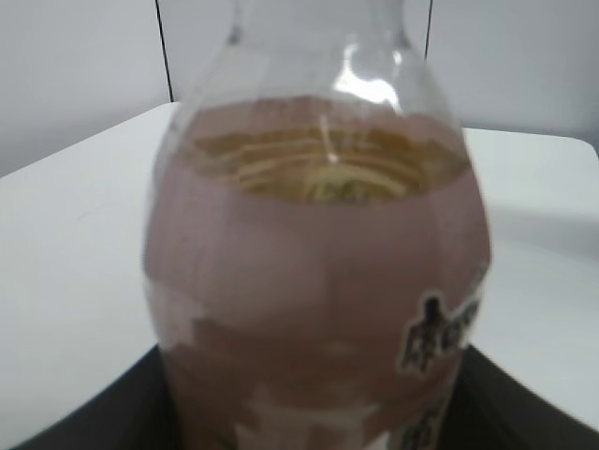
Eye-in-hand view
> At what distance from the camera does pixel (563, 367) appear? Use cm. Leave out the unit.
21.7
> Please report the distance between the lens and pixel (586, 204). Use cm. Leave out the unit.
35.0
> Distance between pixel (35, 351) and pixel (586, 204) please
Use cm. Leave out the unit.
37.3
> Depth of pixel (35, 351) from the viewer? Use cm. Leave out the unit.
22.5
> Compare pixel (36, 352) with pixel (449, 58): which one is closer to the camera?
pixel (36, 352)
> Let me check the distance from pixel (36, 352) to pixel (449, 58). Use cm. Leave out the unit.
45.3
